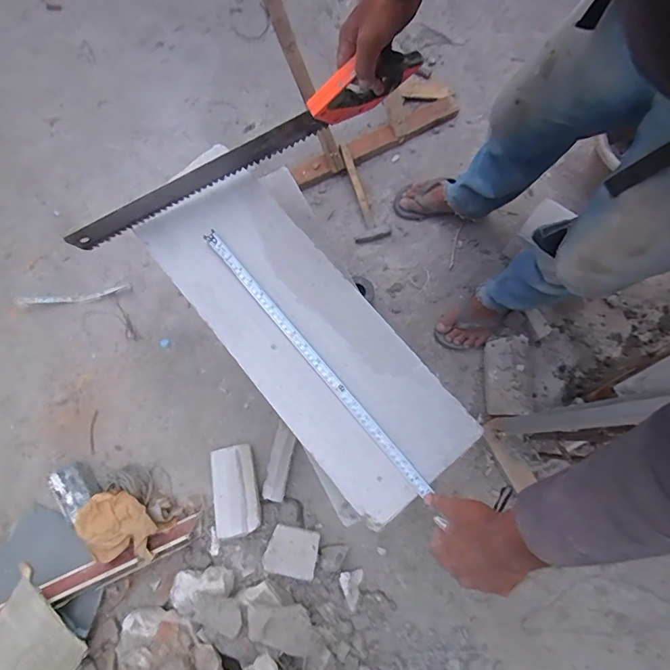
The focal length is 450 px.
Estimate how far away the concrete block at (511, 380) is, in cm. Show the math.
Endpoints: (504, 336), (510, 416)
True span ≈ 19.4 cm
Span in the image = √((510 - 504)² + (416 - 336)²) = 80 px
Distance from the camera = focal length × true span / span in the image = 450 × 19.4 / 80 = 109.1 cm
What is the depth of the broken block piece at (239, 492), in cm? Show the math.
Endpoints: (230, 446), (240, 537)
True span ≈ 20.8 cm
Span in the image = √((240 - 230)² + (537 - 446)²) = 92 px
Distance from the camera = focal length × true span / span in the image = 450 × 20.8 / 92 = 101.7 cm
